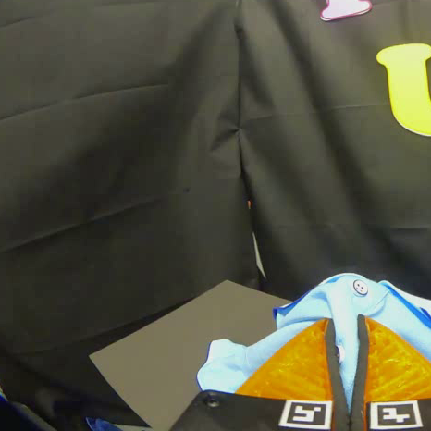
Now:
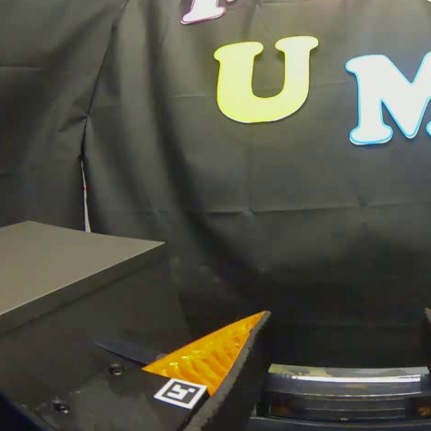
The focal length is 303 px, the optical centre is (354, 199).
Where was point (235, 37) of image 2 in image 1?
[395, 37]
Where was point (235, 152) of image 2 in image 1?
[418, 166]
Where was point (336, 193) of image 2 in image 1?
out of view
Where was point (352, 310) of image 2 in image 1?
out of view
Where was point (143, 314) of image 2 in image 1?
hidden
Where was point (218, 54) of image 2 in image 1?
[382, 57]
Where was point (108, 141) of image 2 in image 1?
[269, 154]
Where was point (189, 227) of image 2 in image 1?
[369, 240]
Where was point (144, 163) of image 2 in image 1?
[317, 177]
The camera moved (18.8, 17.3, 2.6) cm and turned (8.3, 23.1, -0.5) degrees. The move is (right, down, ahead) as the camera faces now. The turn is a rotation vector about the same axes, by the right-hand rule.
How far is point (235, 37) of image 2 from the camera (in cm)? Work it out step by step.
Match in image 1: (395, 37)
Lens distortion: too large to triangulate
Depth by eye ≈ 80.2 cm
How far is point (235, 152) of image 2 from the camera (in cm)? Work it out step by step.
Match in image 1: (418, 166)
Lens distortion: too large to triangulate
Depth by eye ≈ 80.3 cm
